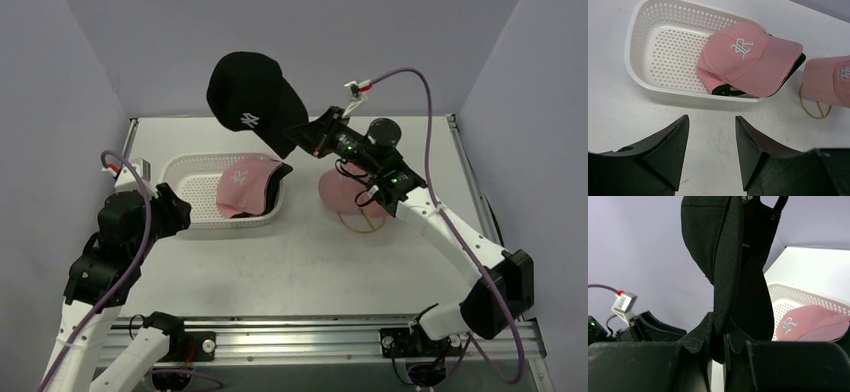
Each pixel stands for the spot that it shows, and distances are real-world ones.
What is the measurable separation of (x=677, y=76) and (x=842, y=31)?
74.1 centimetres

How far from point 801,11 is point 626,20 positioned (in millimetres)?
637

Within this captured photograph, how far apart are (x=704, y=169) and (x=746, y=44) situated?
1.041 feet

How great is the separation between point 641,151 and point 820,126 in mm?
620

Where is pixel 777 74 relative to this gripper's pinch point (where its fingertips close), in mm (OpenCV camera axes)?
(127, -69, 179)

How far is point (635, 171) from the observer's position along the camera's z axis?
0.055 metres

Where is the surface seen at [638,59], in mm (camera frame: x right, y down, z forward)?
(-189, -97, 381)

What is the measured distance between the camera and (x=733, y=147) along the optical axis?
438mm

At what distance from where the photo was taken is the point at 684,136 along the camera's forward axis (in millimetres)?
130

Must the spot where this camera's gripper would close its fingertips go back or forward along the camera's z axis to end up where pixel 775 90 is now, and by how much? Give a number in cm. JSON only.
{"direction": "forward", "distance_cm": 18.8}

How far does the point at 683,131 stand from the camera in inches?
4.94

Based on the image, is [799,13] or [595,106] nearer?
[595,106]

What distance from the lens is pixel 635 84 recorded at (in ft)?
1.299

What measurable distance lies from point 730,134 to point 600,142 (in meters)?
0.306

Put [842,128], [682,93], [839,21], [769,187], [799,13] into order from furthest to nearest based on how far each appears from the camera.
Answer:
[839,21]
[799,13]
[842,128]
[682,93]
[769,187]

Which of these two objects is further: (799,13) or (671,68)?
(799,13)

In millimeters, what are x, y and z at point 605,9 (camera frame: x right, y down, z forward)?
(-291, -232, 410)

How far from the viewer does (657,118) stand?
0.395m

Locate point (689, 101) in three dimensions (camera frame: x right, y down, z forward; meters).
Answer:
(-0.076, 0.003, 0.428)

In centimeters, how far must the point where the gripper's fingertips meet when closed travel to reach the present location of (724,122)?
30.0

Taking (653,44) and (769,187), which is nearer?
(769,187)

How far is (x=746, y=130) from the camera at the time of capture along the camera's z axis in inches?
4.11

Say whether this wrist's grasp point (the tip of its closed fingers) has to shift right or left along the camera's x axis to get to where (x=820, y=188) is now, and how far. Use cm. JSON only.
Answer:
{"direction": "right", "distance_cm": 2.6}

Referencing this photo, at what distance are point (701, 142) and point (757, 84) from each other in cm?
20.2

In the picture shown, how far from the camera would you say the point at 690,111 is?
42.3 cm

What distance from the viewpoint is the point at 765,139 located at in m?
0.090

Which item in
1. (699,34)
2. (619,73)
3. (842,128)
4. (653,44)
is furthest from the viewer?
(842,128)
